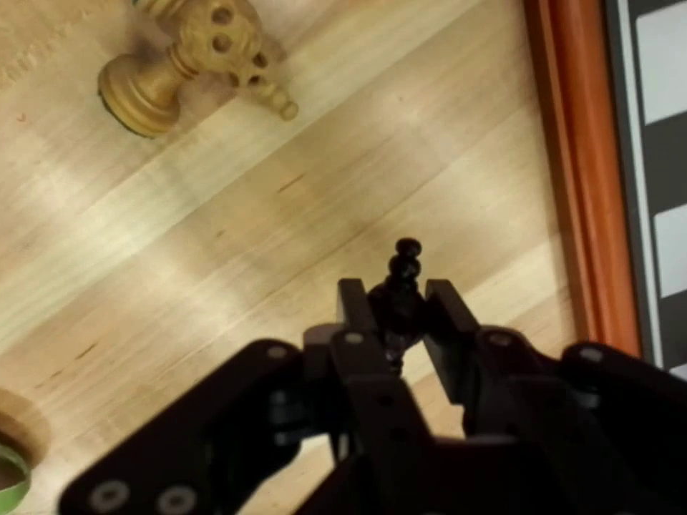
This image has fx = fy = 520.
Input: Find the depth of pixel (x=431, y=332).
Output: 16.4 centimetres
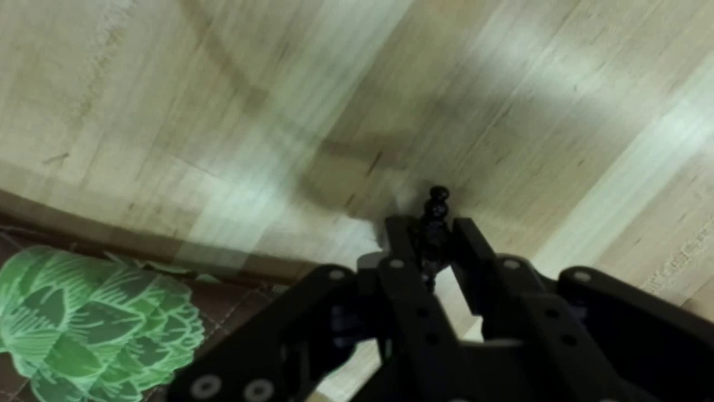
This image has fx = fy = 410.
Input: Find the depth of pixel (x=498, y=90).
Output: 15.7 centimetres
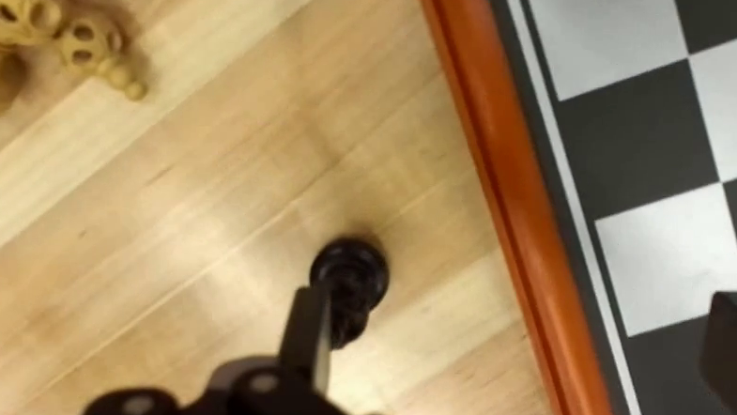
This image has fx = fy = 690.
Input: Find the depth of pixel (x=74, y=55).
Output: 22.6 centimetres
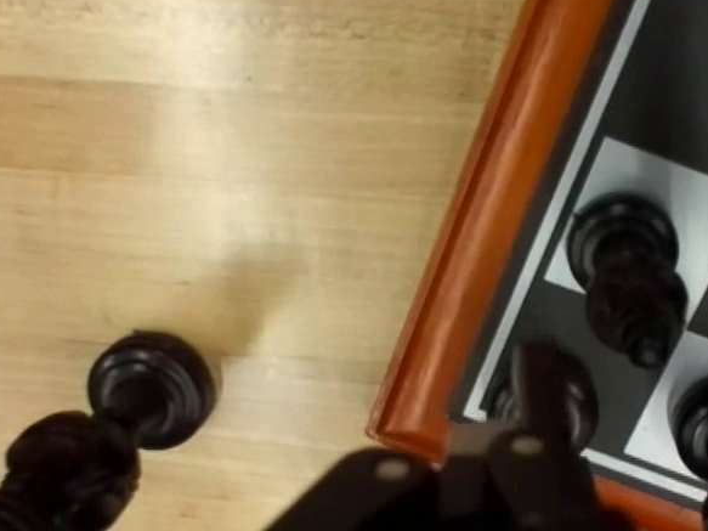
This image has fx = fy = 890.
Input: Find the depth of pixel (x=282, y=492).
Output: 28.6 centimetres
